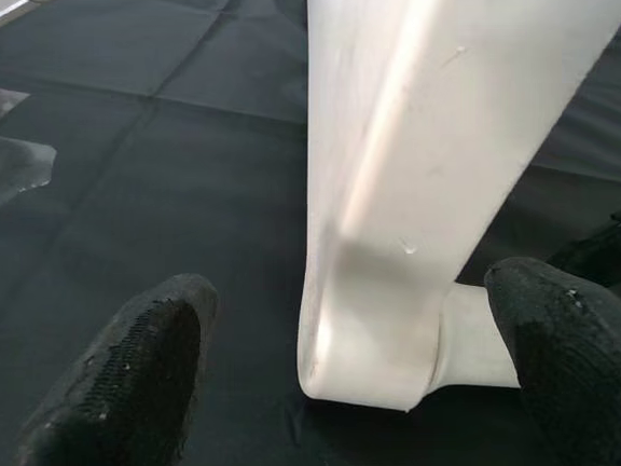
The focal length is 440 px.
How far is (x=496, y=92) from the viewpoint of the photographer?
0.102m

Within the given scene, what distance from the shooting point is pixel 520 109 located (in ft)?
0.341

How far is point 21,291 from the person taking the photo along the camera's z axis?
0.778 feet

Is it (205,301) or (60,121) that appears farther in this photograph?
(60,121)

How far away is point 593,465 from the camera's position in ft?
0.208

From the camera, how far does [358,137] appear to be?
0.121m

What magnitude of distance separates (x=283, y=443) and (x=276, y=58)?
1.266 feet

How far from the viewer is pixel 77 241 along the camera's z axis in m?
0.266

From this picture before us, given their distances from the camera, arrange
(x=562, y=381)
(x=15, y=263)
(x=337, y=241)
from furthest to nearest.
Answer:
(x=15, y=263), (x=337, y=241), (x=562, y=381)

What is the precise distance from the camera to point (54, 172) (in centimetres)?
30.5

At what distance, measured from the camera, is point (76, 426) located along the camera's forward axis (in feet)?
0.187

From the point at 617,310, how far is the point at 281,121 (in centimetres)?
34.2

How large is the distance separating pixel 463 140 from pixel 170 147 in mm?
275

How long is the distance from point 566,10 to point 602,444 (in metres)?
0.083

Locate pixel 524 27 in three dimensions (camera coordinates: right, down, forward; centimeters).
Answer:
(4.6, -4.4, 9.3)

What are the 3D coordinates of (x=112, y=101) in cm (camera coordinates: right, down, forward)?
(-16.4, -10.9, 37.2)

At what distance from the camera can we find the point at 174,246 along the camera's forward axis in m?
0.271

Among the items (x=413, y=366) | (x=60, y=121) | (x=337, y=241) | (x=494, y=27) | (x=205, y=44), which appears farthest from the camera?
(x=205, y=44)

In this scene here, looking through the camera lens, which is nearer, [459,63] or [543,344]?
[543,344]

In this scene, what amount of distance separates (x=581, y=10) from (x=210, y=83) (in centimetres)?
36.9

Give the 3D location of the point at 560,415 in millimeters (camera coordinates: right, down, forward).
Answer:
(41, 30, 71)

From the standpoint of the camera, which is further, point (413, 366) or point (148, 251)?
point (148, 251)

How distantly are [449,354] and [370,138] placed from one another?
10.0 centimetres
